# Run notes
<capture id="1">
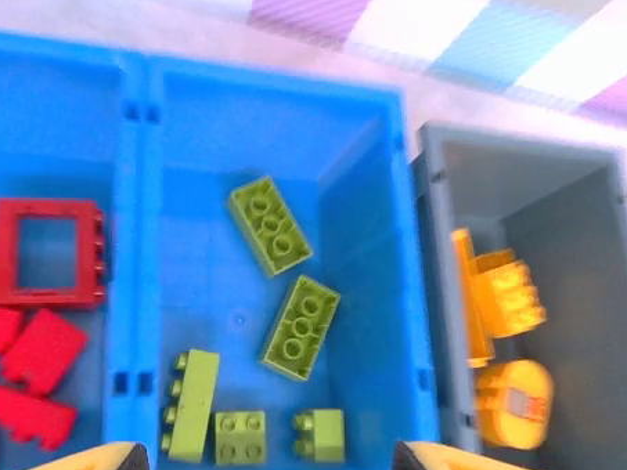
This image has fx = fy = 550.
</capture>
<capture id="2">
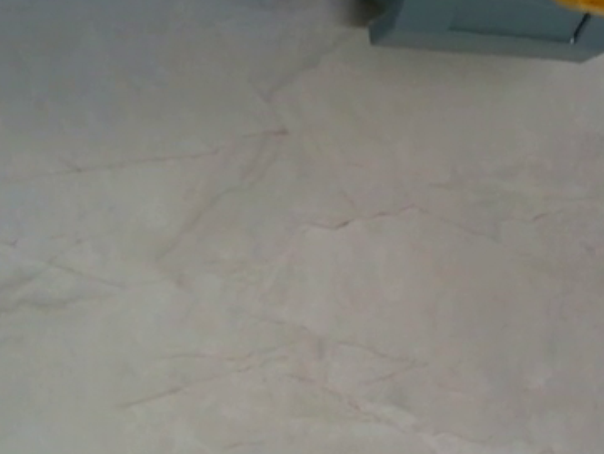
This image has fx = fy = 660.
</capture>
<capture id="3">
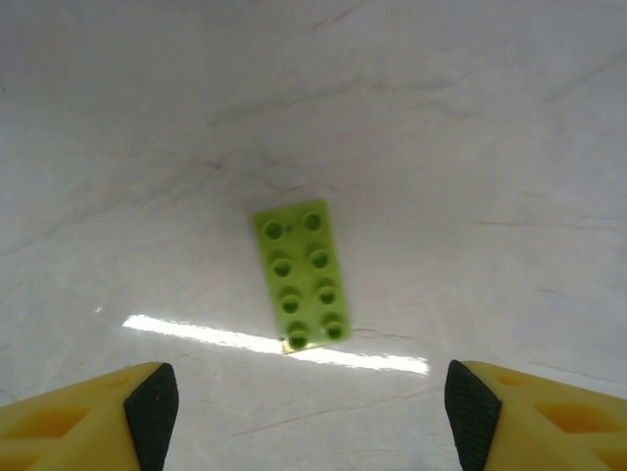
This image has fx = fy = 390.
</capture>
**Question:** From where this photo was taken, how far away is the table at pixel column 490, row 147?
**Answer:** 17.6 centimetres

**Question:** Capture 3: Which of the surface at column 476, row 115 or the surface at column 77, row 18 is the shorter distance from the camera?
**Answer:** the surface at column 77, row 18

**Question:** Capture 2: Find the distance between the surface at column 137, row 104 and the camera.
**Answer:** 29.6 centimetres

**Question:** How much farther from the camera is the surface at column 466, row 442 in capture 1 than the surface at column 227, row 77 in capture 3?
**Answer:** 12.0 centimetres

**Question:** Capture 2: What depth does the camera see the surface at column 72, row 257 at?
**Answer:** 27.7 centimetres

